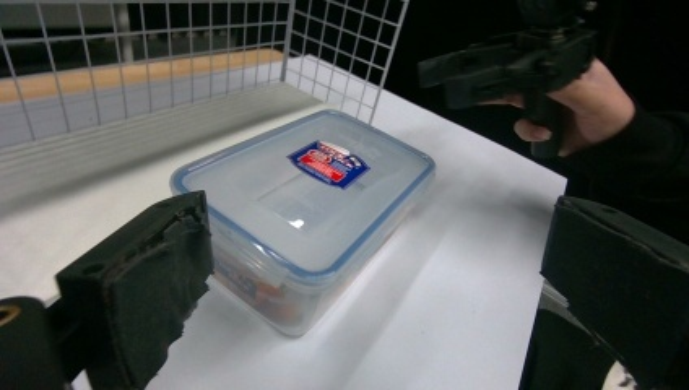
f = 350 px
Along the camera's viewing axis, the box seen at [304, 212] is 219 millimetres out.
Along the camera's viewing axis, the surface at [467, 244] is 345 millimetres out.
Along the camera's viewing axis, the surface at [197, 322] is 218 millimetres out.
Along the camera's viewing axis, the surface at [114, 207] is 255 millimetres out.
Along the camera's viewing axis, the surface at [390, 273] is 290 millimetres out.
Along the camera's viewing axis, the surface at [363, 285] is 273 millimetres out.
